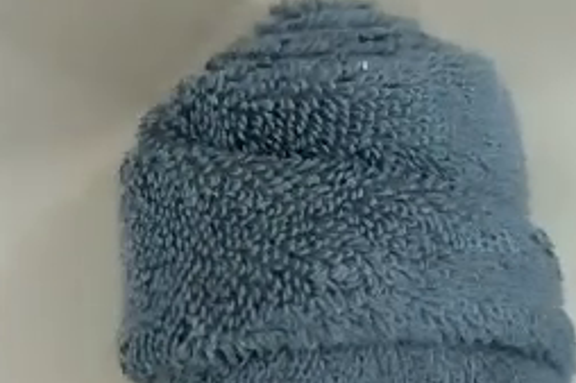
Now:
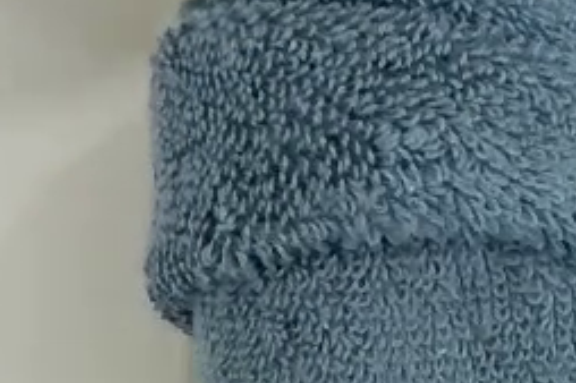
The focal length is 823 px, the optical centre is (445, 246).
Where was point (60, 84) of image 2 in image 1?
[60, 132]
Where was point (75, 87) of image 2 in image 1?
[75, 134]
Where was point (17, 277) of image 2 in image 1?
[20, 313]
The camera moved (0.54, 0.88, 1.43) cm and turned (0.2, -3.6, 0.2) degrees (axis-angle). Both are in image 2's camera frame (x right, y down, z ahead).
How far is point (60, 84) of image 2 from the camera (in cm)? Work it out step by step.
Same point in image 1: (60, 132)
Lens distortion: too large to triangulate
Depth by eye ≈ 14.6 cm
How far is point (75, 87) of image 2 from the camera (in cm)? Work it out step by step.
Same point in image 1: (75, 134)
Lens distortion: too large to triangulate
Depth by eye ≈ 14.7 cm
